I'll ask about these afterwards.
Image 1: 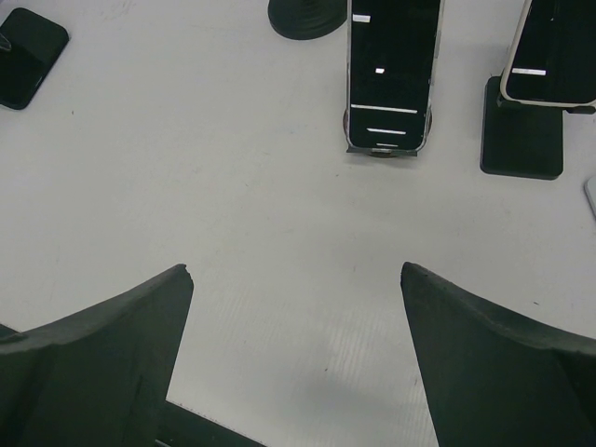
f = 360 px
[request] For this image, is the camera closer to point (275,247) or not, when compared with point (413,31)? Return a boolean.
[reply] false
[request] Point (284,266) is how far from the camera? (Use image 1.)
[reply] 35.6cm
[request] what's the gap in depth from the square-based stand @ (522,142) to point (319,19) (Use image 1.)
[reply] 9.9cm
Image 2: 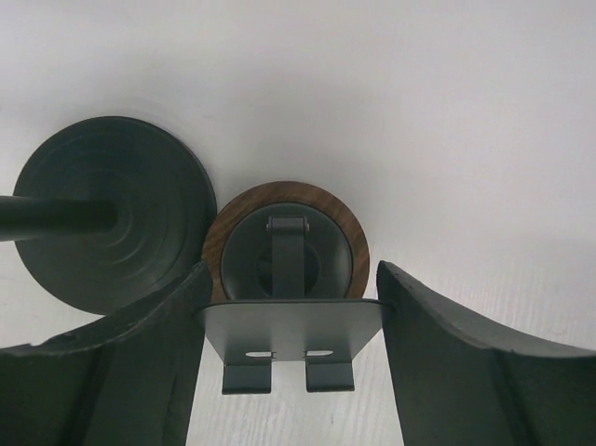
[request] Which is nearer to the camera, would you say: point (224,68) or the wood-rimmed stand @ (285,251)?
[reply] the wood-rimmed stand @ (285,251)
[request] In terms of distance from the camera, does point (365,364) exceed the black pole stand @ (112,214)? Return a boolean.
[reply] true
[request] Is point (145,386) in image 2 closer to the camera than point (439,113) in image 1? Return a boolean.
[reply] true
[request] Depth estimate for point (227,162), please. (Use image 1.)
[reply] 41.4cm
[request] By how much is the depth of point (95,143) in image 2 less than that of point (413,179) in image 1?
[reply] 17.1cm
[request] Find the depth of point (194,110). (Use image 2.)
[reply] 21.0cm
